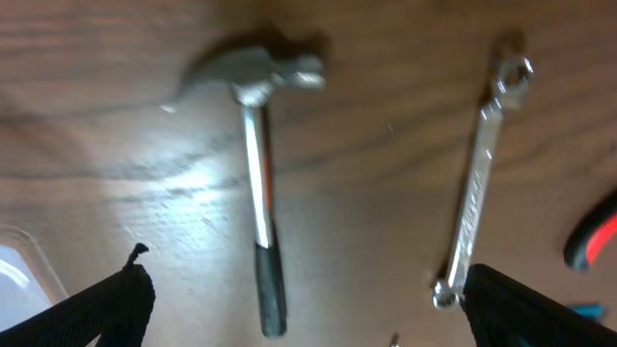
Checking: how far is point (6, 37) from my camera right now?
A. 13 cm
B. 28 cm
A
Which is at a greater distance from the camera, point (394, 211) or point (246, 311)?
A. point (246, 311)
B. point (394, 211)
A
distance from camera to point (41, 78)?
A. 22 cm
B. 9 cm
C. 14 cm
C
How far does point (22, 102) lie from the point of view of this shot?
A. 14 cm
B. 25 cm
A
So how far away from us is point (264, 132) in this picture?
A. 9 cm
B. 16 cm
B
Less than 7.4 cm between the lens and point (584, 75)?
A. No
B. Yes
A
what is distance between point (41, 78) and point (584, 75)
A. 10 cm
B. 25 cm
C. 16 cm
B
